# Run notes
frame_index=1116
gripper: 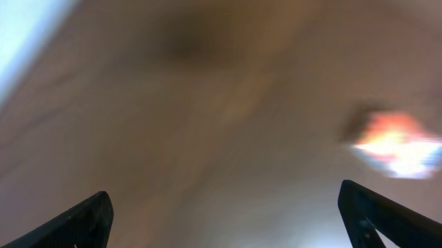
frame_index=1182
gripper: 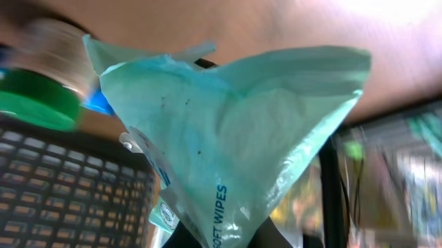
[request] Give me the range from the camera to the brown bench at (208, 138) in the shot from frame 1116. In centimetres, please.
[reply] It's roughly 31.7 cm from the lens.
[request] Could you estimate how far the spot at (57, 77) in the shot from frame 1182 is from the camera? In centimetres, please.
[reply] Roughly 18.0 cm from the viewpoint.
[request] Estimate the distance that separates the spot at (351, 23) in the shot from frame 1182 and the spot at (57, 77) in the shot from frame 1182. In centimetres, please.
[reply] 23.2 cm
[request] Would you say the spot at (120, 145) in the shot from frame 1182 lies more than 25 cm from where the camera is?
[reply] Yes
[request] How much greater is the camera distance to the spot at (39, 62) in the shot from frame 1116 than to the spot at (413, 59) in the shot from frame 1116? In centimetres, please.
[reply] I'd say 7.9 cm.
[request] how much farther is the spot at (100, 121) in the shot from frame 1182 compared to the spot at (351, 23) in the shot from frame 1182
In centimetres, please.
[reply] My estimate is 24.1 cm.
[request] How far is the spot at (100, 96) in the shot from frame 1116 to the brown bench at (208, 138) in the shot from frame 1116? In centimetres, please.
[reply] Close to 18.3 cm.
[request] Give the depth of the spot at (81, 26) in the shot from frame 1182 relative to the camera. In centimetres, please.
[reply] Close to 20.6 cm.
